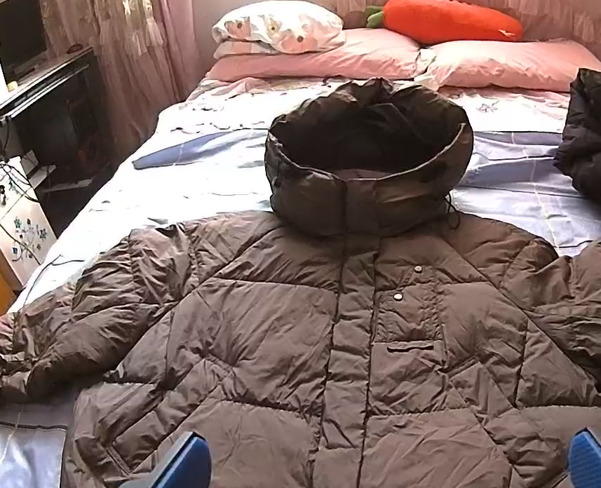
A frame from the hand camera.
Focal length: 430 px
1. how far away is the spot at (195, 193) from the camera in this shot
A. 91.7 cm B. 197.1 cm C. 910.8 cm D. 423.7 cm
A
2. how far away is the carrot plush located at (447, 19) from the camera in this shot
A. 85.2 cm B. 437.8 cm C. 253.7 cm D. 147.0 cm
D
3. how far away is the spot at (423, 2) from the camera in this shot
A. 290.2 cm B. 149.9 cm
B
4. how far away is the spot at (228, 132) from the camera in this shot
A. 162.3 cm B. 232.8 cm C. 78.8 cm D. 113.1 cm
D
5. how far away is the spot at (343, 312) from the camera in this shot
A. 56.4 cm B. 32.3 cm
A
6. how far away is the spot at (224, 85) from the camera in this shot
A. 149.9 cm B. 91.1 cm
A
